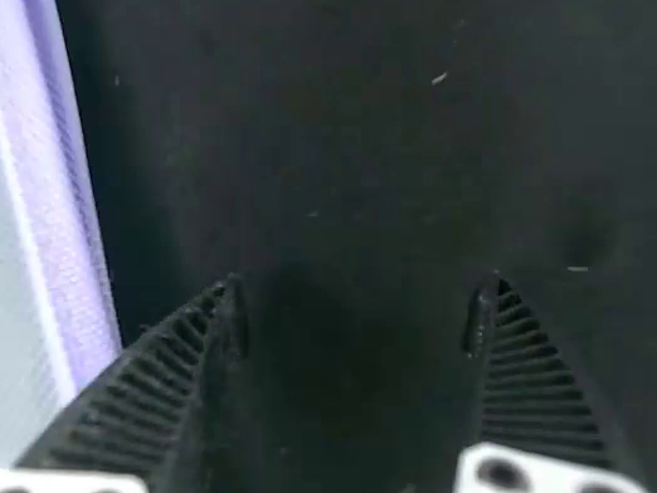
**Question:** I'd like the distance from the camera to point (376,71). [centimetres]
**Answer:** About 13.3 cm

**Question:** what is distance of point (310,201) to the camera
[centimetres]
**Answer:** About 14.2 cm

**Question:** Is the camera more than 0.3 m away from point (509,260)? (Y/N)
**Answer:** N

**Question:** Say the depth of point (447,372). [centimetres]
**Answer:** About 15.4 cm

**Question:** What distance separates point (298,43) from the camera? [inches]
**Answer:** About 5.2 in

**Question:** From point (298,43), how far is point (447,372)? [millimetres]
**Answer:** About 92 mm

